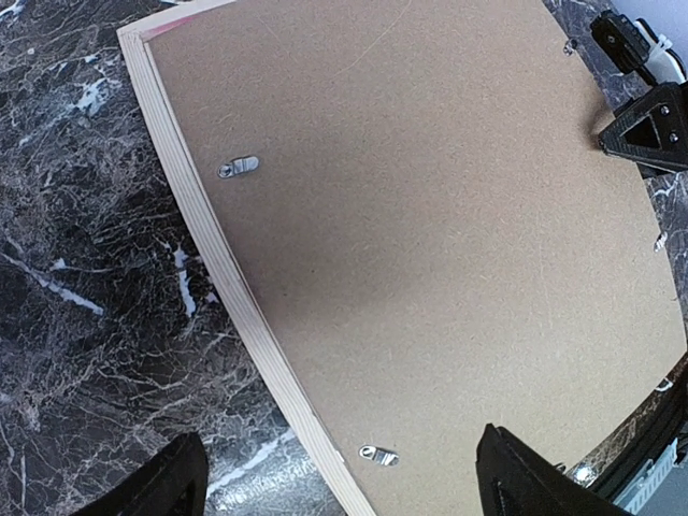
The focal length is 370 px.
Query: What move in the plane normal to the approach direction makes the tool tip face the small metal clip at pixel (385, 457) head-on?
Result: right: 2.9 centimetres and down: 11.3 centimetres
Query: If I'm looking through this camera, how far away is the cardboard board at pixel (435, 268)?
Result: 23.1 centimetres
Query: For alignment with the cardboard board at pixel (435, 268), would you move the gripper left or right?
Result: right
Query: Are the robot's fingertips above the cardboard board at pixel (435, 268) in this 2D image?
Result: no
